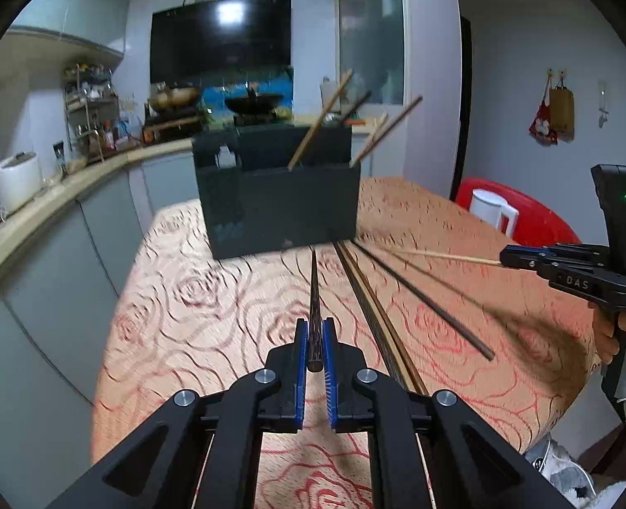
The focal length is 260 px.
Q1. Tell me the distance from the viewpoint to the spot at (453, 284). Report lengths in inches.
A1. Estimated at 11 inches.

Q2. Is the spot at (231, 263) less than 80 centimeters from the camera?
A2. Yes.

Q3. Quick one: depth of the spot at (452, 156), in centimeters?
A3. Around 103 centimeters.

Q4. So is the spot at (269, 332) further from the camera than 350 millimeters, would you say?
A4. No.

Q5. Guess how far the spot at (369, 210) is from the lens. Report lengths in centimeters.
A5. Roughly 48 centimeters from the viewpoint.

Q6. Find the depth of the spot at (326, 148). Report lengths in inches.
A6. Somewhere near 13 inches.

